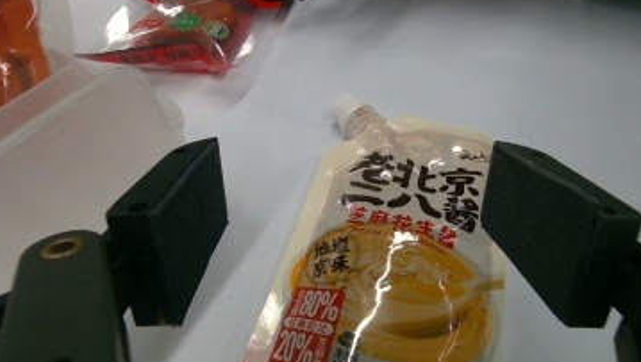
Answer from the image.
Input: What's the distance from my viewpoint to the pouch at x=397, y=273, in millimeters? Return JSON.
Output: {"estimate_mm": 145}
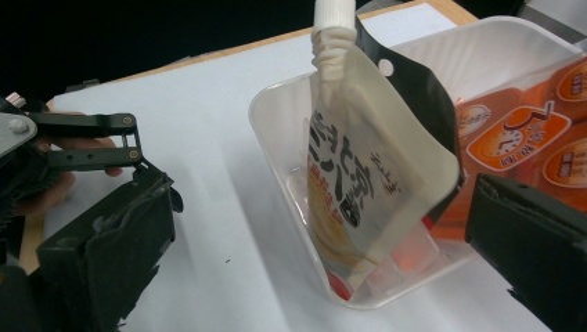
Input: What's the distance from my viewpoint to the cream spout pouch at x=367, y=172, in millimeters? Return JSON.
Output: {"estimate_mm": 113}
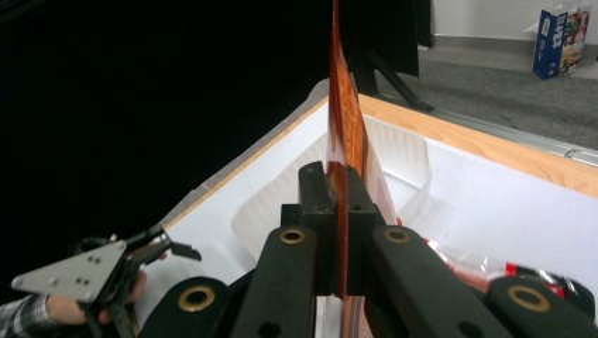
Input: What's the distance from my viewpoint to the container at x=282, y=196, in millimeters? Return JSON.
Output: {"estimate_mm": 419}
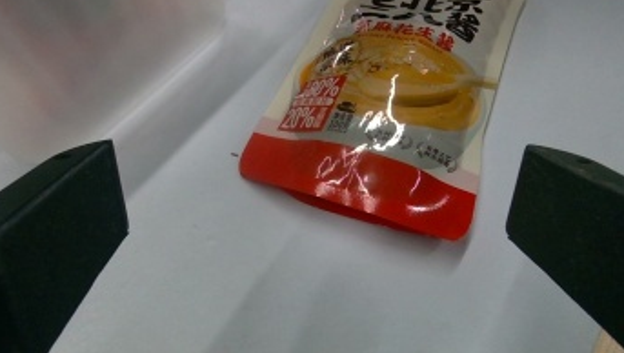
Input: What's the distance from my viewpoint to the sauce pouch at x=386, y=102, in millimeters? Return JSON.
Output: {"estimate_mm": 156}
